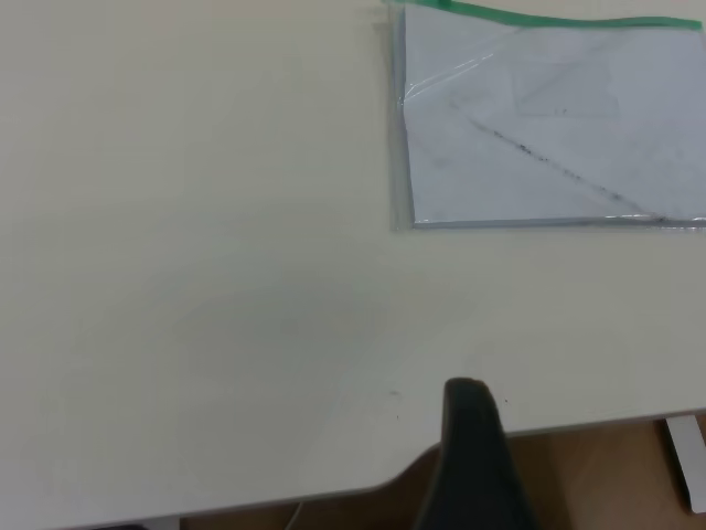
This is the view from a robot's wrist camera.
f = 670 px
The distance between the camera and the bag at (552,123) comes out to 59.5 centimetres.
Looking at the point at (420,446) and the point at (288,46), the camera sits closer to the point at (420,446).
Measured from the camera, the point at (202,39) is 60.4 centimetres away.
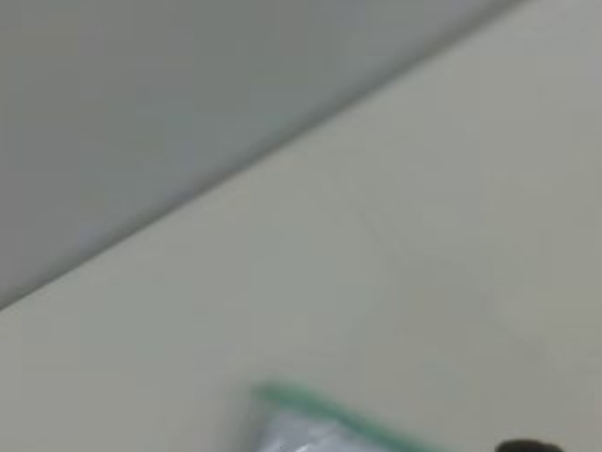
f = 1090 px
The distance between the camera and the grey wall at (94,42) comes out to 61.9 centimetres.
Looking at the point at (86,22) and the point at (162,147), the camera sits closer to the point at (86,22).
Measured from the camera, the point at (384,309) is 78.3 centimetres away.
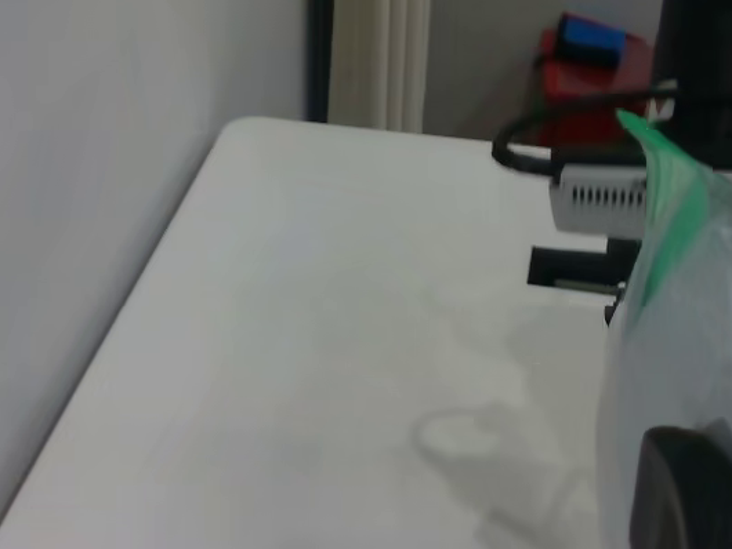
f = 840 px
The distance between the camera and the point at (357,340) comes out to 55.2 centimetres.
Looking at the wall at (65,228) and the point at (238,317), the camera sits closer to the wall at (65,228).
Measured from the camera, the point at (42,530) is 42.4 centimetres away.
